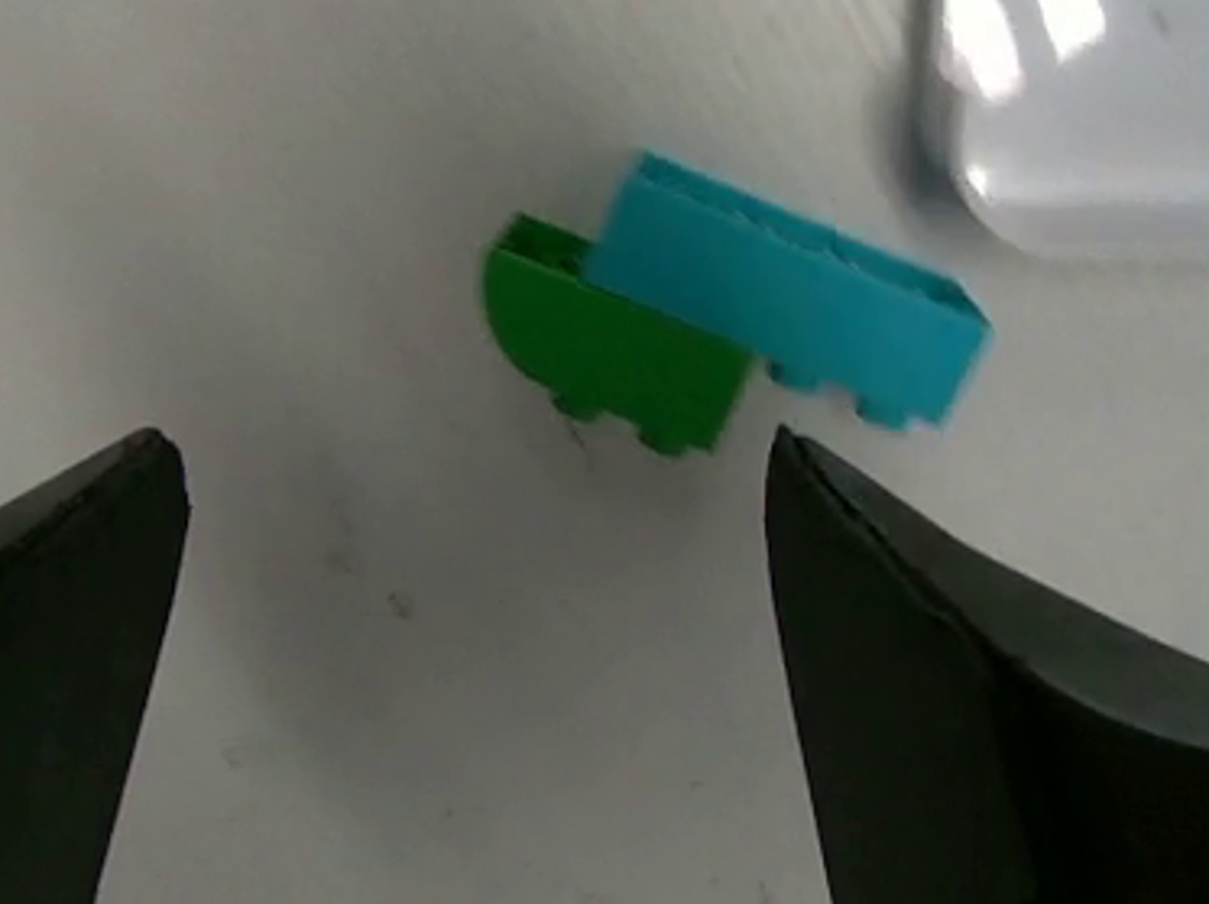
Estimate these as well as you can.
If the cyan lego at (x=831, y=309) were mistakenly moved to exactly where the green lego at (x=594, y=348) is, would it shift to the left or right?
left
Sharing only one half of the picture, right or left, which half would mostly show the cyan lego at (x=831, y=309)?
right
